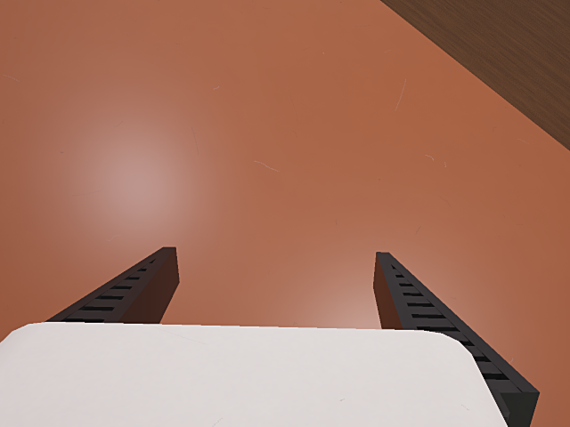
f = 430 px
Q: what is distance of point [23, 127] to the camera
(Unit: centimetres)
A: It's roughly 33.2 cm from the lens.
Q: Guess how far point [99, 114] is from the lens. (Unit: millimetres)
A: The camera is 348 mm from point [99, 114].
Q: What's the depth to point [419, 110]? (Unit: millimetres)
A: Approximately 413 mm.
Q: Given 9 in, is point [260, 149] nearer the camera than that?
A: no
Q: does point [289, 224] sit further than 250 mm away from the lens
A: yes
